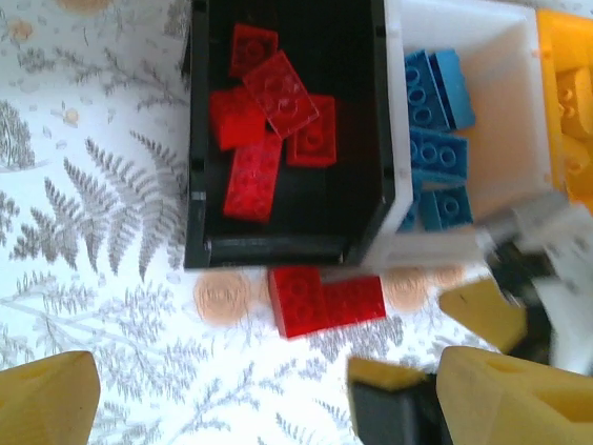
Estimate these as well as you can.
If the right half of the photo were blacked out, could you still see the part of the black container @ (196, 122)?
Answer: yes
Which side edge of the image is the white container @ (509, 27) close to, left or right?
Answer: right
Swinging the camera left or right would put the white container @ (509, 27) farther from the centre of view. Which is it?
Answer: left
